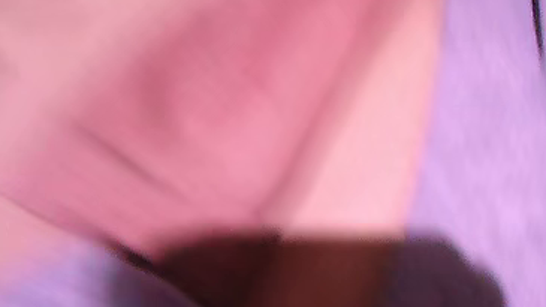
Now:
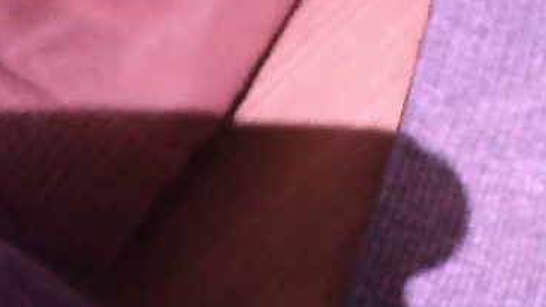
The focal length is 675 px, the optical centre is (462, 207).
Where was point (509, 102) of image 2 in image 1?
[493, 166]
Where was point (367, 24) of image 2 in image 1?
[388, 120]
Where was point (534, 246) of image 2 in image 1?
[519, 262]
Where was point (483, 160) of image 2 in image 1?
[477, 205]
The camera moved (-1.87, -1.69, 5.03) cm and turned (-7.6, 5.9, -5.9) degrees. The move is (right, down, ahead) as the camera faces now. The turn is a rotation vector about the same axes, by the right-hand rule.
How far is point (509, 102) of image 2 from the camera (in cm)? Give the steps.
Match in image 1: (493, 166)
Lens distortion: small
Without the rotation = (493, 166) rotated by (7.6, -5.9, 5.9) degrees = (432, 75)
Disparity in x = 432 - 509 = -77 px
Pixels from centre = 432 - 462 = -30 px
Depth = (focal length * move right - pixels from centre * move ahead) / disparity = (675 * (-1.87) - (-30) * 5.03) / (-77) = (-1262.25 - (-150.9)) / (-77) = -1111.35 / (-77) = 14.4 cm
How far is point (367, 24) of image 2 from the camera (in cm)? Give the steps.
Match in image 1: (388, 120)
Lens distortion: small
Without the rotation = (388, 120) rotated by (7.6, -5.9, 5.9) degrees = (328, 13)
Disparity in x = 328 - 367 = -39 px
Pixels from centre = 328 - 462 = -134 px
Depth = (focal length * move right - pixels from centre * move ahead) / disparity = (675 * (-1.87) - (-134) * 5.03) / (-39) = (-1262.25 - (-674.02)) / (-39) = -588.23 / (-39) = 15.1 cm
